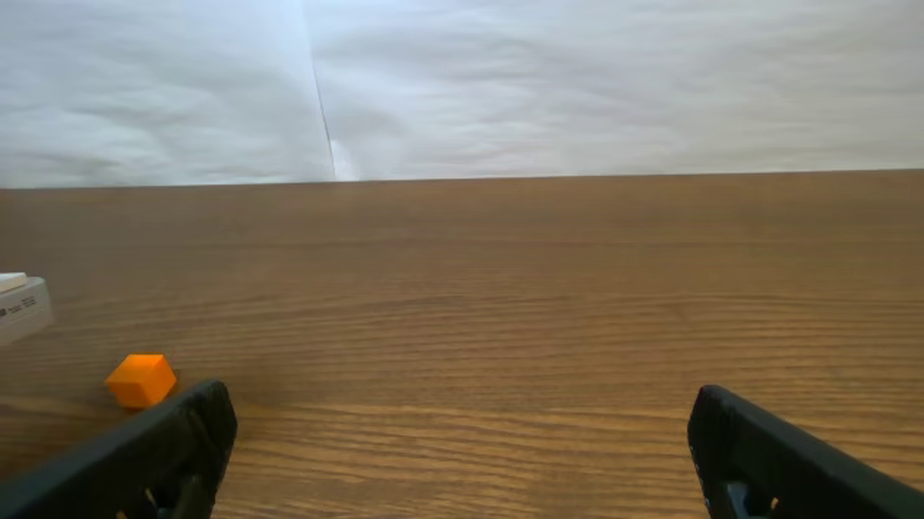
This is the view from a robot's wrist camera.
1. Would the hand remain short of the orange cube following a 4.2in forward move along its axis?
Yes.
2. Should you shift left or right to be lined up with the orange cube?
Left.
